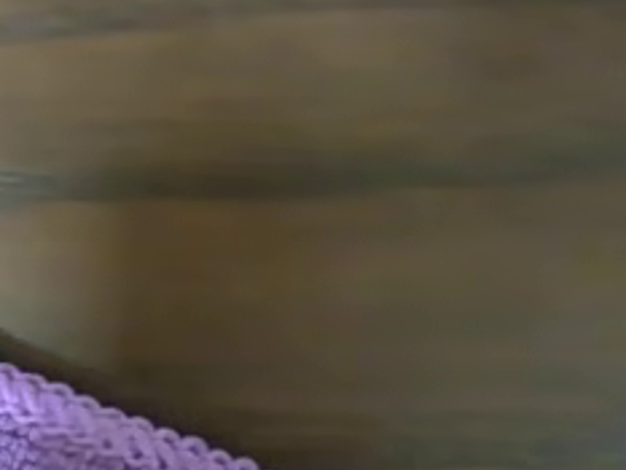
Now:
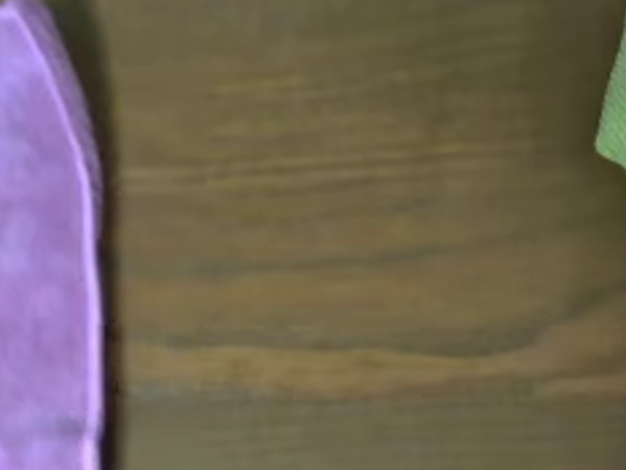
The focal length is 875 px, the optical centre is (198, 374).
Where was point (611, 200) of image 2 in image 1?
out of view
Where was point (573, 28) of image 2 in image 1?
out of view
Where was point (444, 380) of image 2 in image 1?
out of view
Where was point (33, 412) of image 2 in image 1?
out of view
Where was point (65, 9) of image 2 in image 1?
out of view
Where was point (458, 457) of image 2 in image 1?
out of view
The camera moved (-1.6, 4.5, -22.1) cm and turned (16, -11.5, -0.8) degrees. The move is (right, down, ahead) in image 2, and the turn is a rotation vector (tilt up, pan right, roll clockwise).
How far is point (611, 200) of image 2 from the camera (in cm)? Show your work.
Same point in image 1: out of view, so can't triangulate
Depth by eye ≈ 29.7 cm
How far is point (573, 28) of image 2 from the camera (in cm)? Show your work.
Same point in image 1: out of view, so can't triangulate
Depth by eye ≈ 30.5 cm
